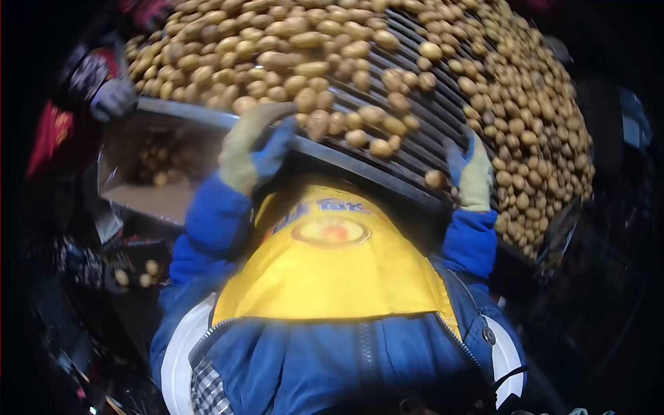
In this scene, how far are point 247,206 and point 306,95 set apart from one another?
22.6cm

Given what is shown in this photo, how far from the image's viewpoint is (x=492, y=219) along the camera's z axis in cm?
32.4

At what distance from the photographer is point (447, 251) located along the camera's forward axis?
0.36 m

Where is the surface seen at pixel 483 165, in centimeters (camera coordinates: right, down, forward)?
(24.8, -11.7, 31.2)

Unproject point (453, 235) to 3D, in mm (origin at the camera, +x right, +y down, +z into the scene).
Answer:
(195, 8, 351)

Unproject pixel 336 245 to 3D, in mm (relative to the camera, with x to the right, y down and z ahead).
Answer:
(-9, 13, 191)

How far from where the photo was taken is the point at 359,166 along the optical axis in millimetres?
385

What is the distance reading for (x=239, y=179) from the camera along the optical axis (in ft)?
0.81

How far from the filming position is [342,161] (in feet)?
1.23

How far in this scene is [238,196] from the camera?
10.04 inches

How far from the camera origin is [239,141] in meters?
0.22

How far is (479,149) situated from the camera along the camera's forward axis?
1.036 ft

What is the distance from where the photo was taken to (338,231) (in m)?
0.22
